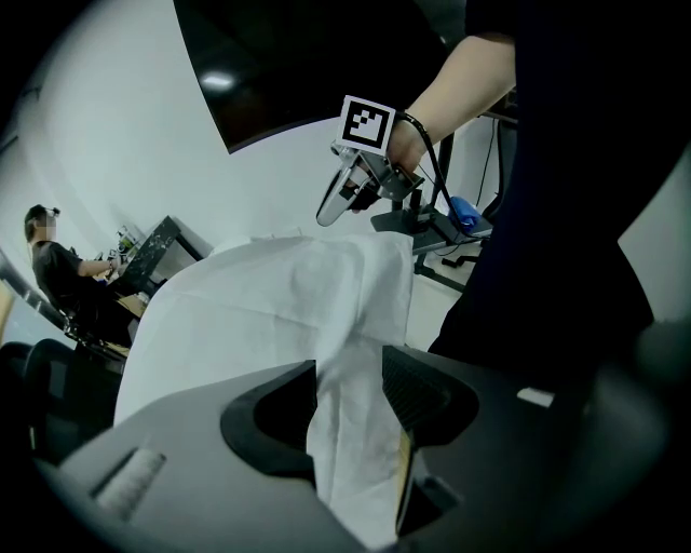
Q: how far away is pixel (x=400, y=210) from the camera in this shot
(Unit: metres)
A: I'd say 0.640m.
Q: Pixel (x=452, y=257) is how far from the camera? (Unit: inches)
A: Estimated at 46.1in.
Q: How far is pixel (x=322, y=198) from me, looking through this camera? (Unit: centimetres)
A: Pixel (x=322, y=198) sits about 87.0cm away.
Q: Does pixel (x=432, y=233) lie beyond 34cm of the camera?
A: Yes
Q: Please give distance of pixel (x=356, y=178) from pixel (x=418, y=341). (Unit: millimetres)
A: 941mm or so.
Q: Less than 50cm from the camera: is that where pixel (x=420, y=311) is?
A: No
